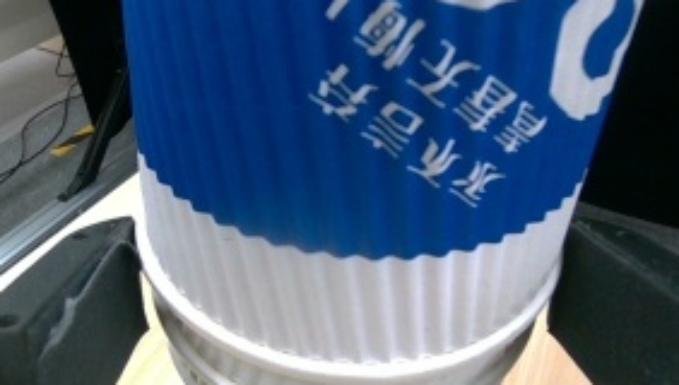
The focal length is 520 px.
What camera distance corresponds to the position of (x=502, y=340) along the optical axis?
0.249ft

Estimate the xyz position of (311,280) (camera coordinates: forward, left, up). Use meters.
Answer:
(0.063, 0.003, -0.011)

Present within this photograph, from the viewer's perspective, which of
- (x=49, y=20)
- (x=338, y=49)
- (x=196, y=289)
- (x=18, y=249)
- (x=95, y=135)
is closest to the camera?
(x=338, y=49)

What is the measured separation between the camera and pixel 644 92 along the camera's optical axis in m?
1.236

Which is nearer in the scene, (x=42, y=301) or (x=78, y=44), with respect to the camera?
(x=42, y=301)

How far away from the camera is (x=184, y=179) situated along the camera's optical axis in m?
0.063

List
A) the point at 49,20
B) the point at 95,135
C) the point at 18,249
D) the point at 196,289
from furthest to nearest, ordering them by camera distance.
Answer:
the point at 49,20 → the point at 95,135 → the point at 18,249 → the point at 196,289

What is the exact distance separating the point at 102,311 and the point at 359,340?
40mm

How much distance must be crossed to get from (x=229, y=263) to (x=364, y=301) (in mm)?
18

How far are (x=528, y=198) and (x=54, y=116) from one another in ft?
6.552

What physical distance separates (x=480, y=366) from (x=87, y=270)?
0.197 ft

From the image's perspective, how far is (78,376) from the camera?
0.226 ft

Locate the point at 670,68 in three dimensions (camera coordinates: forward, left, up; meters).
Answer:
(1.180, -0.702, 0.264)

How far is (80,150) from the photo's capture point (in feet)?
5.352

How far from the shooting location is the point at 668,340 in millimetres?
72

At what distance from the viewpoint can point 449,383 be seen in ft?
0.252

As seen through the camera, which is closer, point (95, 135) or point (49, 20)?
point (95, 135)

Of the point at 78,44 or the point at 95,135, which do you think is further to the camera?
the point at 95,135

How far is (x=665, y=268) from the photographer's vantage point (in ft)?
0.258

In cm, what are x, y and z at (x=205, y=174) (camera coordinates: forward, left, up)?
(6.0, 1.6, 0.2)

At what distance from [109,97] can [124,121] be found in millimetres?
116

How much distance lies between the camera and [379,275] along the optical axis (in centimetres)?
6.2
